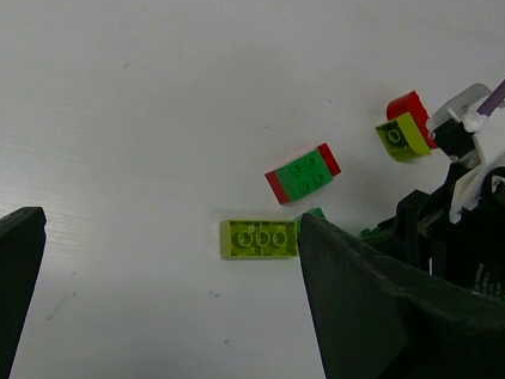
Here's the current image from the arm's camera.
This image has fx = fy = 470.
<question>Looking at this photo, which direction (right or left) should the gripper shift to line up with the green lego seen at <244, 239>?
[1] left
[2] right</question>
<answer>[2]</answer>
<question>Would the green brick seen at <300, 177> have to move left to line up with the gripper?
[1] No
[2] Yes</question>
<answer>[2]</answer>
